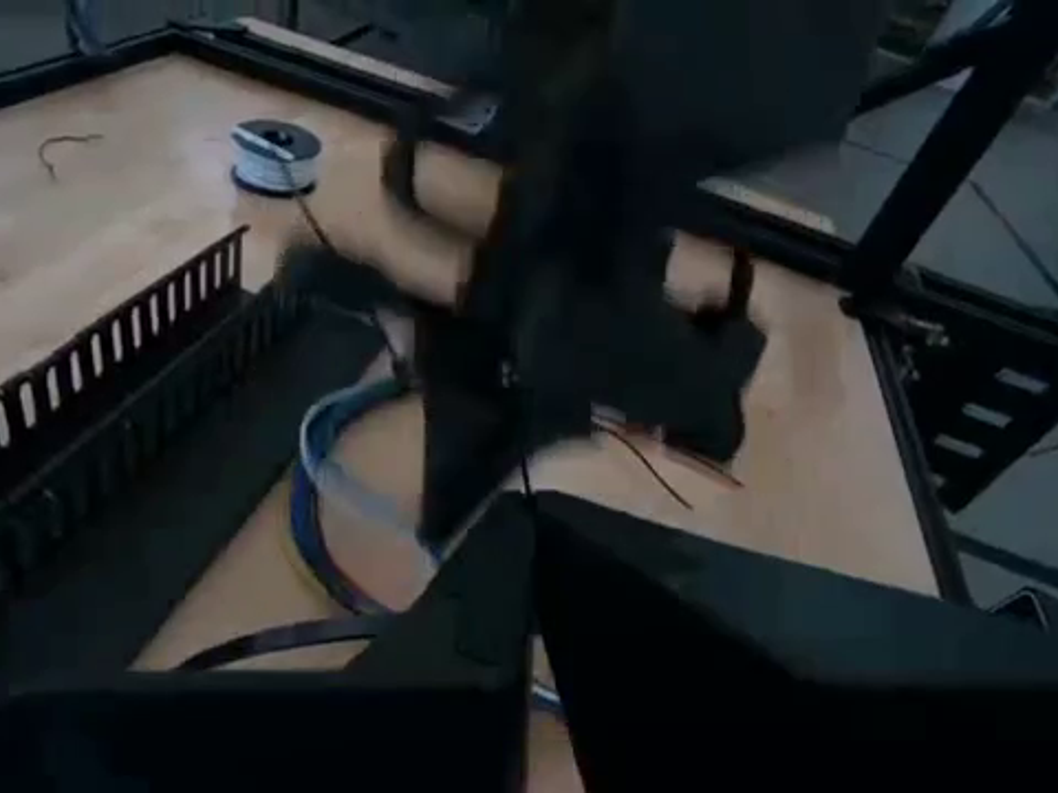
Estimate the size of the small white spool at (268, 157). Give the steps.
Real size ≈ 5.9 cm
Opposite edges: (236, 157), (316, 157)
Apparent size = 316 − 236 = 80 px
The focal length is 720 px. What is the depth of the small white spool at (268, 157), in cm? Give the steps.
Depth = focal length × real size ÷ apparent size = 720 × 5.9 ÷ 80 = 53.1 cm
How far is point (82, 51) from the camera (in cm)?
61.9
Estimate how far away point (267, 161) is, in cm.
53.2
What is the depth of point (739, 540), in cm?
38.5
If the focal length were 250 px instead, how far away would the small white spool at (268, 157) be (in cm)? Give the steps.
Depth = focal length × real size ÷ apparent size = 250 × 5.9 ÷ 80 = 18.4 cm
